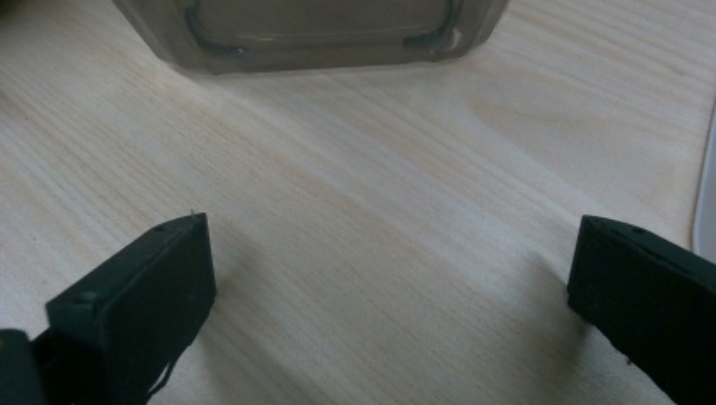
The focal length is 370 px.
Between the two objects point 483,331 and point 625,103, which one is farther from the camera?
point 625,103

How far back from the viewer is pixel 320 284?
99 mm

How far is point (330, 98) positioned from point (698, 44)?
0.139 m

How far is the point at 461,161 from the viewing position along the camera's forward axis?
0.115 m

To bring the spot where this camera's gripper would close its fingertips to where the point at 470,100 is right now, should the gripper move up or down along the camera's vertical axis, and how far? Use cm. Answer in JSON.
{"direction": "up", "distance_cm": 4.1}

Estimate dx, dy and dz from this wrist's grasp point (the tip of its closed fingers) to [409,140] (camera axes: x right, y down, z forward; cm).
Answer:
(0.8, -2.6, 0.6)

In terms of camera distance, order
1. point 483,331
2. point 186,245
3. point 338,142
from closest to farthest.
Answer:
point 186,245 → point 483,331 → point 338,142

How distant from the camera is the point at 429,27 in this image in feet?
0.458

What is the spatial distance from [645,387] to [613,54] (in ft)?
0.369

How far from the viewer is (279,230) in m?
0.105

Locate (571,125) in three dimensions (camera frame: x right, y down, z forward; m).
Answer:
(0.071, -0.025, 0.120)

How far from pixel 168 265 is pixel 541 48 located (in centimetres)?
14.2

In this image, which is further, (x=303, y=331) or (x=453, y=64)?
(x=453, y=64)

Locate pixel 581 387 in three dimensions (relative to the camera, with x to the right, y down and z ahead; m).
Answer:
(0.054, 0.044, 0.087)

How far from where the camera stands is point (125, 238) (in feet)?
0.343

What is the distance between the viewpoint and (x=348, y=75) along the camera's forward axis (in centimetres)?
13.1

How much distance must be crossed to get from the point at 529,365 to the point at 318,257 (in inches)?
2.36

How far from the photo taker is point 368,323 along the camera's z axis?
0.094 m

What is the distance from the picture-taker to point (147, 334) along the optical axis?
60mm

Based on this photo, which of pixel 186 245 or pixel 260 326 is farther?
pixel 260 326

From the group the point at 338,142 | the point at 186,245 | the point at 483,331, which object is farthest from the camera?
the point at 338,142

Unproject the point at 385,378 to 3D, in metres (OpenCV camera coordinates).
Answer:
(0.007, 0.043, 0.088)

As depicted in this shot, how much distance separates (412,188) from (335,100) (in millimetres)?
42

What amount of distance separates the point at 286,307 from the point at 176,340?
32 mm

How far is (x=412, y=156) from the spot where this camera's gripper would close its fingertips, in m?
0.023

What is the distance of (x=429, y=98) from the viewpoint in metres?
0.126

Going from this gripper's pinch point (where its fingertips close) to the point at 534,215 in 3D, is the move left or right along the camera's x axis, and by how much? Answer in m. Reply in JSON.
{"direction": "right", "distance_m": 0.043}
